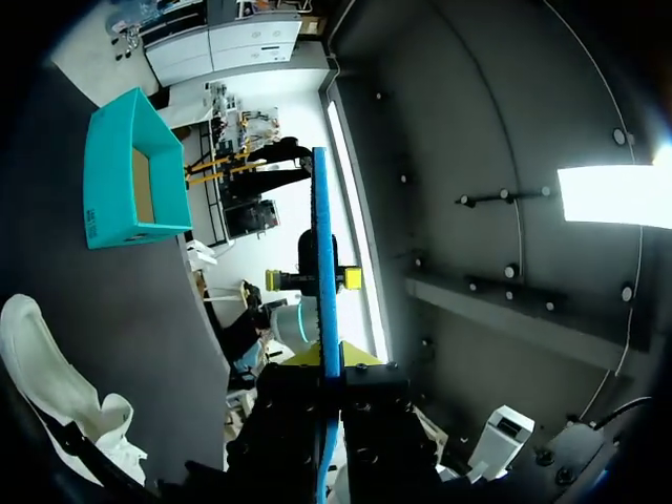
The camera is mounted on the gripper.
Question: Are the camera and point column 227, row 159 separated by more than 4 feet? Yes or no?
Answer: Yes

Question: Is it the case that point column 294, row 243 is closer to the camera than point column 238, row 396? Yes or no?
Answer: No

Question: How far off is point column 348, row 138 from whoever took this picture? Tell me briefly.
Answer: The depth is 9.4 feet.

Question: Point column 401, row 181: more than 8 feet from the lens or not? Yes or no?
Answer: Yes

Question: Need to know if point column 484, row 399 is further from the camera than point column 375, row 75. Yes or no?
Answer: No

